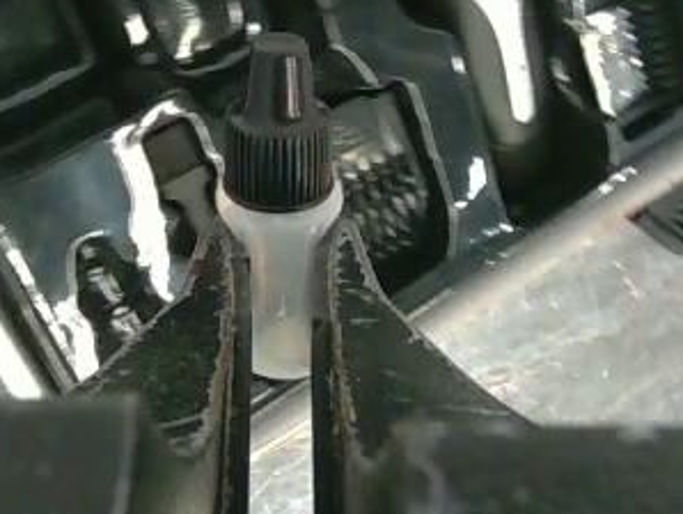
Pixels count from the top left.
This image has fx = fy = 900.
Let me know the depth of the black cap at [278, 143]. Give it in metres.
I'd estimate 0.12 m.
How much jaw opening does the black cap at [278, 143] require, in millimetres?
Approximately 14 mm.
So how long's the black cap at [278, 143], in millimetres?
Somewhere around 25 mm.
